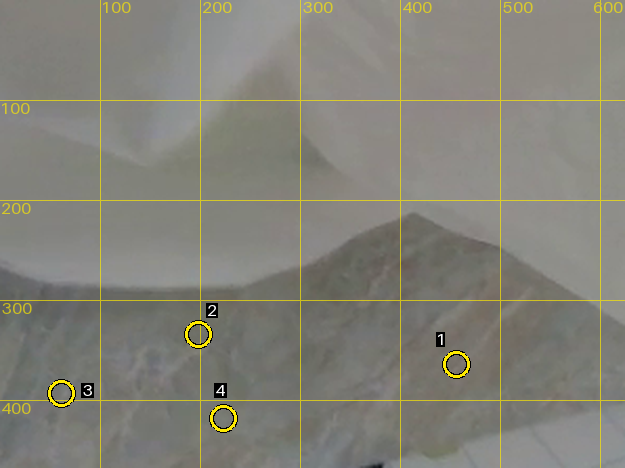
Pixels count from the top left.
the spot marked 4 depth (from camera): 48 centimetres
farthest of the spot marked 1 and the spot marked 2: the spot marked 1
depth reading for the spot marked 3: 43 centimetres
